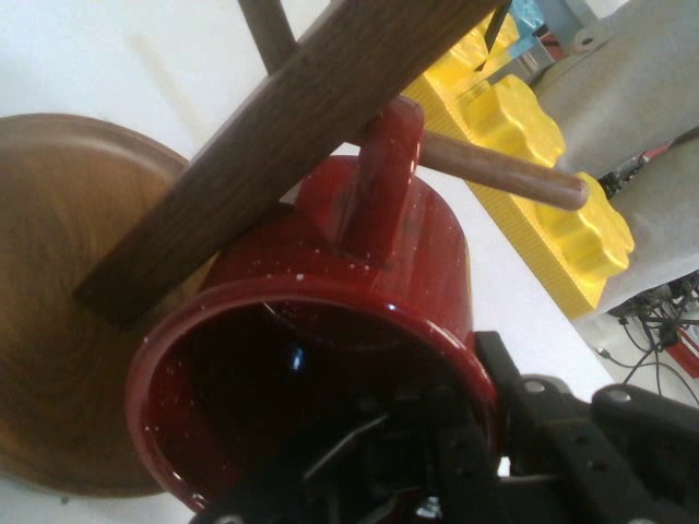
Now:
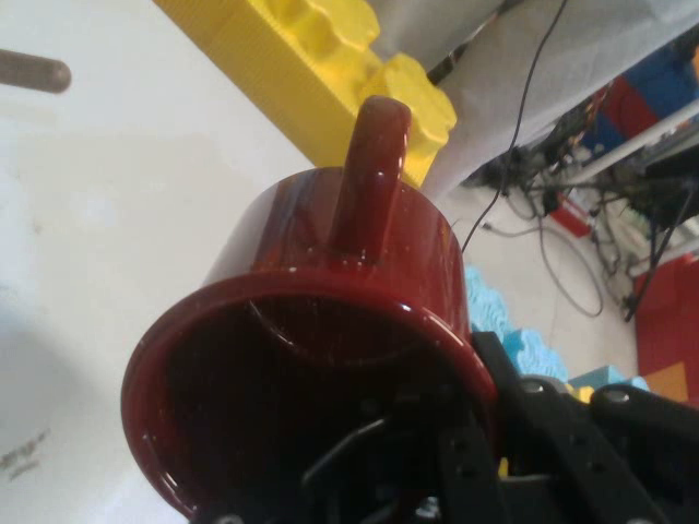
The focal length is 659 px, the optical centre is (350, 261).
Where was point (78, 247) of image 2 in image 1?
hidden
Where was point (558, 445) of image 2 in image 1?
on the gripper
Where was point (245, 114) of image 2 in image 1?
[483, 218]
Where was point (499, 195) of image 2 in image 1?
[618, 323]
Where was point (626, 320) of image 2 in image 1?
out of view
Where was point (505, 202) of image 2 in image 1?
[622, 330]
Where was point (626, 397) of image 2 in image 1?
on the gripper
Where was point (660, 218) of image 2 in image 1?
out of view
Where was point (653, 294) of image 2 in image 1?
out of view
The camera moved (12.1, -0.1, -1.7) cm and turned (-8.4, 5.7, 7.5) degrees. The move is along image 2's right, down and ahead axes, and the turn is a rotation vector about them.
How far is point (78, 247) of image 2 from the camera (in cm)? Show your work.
Match in image 1: hidden, so can't triangulate
Estimated depth ~ 35.8 cm
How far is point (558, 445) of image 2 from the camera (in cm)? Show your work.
Match in image 1: it moves with the camera, so can't triangulate
Estimated depth ~ 11.0 cm
